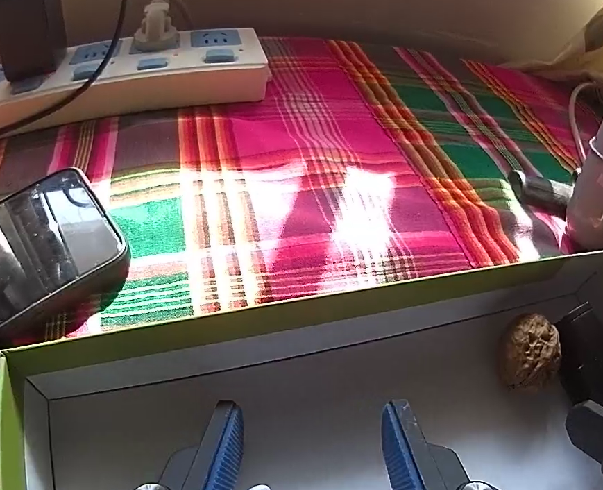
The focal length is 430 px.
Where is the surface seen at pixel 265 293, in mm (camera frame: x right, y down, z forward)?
(-14, 18, 160)

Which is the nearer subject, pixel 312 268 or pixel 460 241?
pixel 312 268

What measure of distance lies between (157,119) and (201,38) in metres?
0.08

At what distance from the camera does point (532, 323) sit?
0.14m

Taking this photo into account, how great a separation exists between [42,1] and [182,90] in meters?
0.11

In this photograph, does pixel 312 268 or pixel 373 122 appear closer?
pixel 312 268

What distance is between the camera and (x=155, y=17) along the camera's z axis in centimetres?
23.9

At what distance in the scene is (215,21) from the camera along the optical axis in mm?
358

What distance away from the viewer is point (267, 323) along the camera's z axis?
0.12 m

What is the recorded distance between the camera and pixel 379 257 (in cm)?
17.9

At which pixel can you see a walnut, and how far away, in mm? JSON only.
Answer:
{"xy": [531, 350], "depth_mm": 132}

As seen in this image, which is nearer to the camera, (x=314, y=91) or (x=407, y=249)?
(x=407, y=249)

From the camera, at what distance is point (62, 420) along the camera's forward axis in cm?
11.5

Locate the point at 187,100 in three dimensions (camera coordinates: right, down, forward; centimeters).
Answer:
(-6.8, -8.9, 24.3)

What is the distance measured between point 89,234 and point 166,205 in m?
0.04

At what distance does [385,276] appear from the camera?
0.17 metres

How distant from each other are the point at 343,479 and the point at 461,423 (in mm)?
48

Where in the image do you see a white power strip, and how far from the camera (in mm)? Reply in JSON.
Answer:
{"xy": [123, 88], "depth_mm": 226}

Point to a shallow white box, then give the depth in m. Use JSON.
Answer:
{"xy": [311, 305], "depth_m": 0.121}

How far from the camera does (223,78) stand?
240 millimetres
